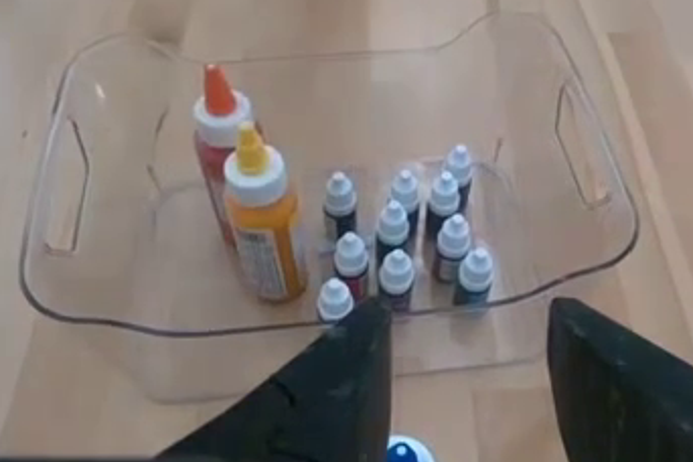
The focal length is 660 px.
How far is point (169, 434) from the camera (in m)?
0.325
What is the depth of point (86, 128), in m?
0.446
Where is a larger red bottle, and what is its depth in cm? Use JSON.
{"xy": [221, 110], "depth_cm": 31.5}
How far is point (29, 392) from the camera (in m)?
0.334
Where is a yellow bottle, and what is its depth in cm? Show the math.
Pixel: (262, 201)
Edges: (229, 220), (295, 203)
Size in pixels = √((295 - 229)² + (220 - 203)²) = 68 px
Physical size ≈ 3.2 cm
Depth = focal length · physical size / size in pixels = 660 · 3.2 / 68 = 31.1 cm
